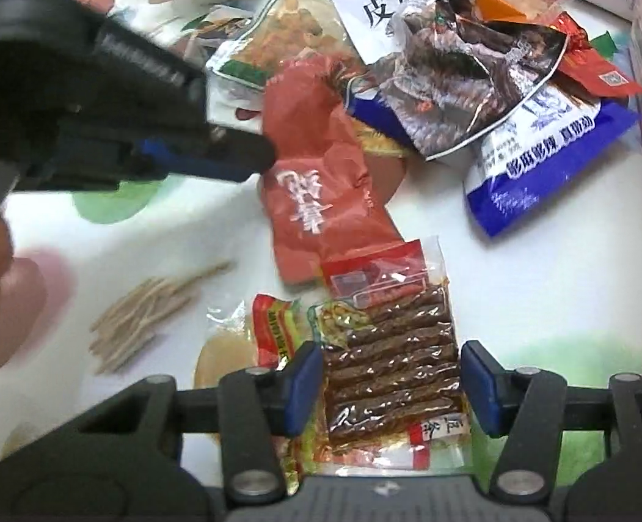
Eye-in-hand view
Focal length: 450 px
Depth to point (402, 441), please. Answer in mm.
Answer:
139 mm
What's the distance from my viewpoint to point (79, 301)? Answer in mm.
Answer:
230 mm
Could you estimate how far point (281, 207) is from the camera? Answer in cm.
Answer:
21.3 cm
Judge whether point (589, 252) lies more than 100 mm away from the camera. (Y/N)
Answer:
Y
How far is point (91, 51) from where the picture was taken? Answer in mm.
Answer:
101 mm
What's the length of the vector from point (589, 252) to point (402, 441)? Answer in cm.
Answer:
12.4 cm
